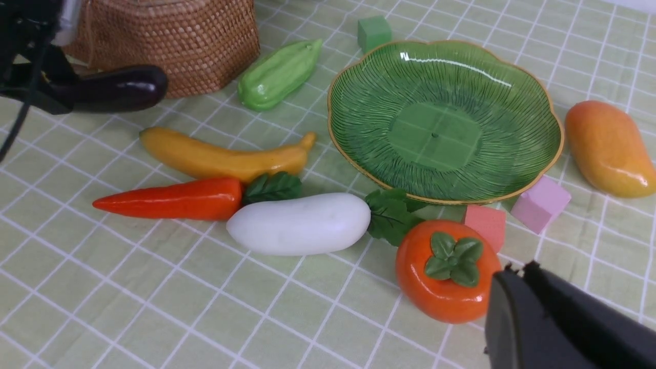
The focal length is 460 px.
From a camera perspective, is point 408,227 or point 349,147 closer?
point 408,227

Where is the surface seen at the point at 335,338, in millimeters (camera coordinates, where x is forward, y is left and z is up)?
(392, 2, -123)

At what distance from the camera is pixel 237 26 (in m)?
0.54

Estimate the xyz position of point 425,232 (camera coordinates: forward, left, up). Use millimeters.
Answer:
(386, -73, -33)

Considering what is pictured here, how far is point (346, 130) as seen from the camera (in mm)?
520

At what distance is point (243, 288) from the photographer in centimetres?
41.8

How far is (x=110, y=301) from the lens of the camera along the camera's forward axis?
410 mm

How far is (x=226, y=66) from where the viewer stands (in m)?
0.56

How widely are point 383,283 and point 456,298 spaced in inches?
3.13

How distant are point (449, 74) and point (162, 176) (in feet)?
1.17

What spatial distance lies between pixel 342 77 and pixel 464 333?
30.8 cm

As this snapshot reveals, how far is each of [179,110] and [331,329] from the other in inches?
12.78

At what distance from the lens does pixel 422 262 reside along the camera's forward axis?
14.69 inches

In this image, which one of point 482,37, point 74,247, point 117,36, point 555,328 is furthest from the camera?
point 482,37

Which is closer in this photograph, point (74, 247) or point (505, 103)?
point (74, 247)

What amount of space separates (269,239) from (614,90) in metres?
0.48

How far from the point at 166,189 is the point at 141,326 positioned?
12.7 centimetres

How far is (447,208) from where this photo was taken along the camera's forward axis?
47.2 cm

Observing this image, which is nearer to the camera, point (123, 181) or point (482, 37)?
point (123, 181)

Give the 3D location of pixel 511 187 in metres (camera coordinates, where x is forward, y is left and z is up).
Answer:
(0.470, -0.175, 0.006)

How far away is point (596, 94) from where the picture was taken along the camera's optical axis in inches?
22.86

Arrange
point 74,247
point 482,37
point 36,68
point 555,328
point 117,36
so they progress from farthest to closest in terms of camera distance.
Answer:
point 482,37, point 117,36, point 74,247, point 36,68, point 555,328

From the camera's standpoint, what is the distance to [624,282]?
0.43 meters
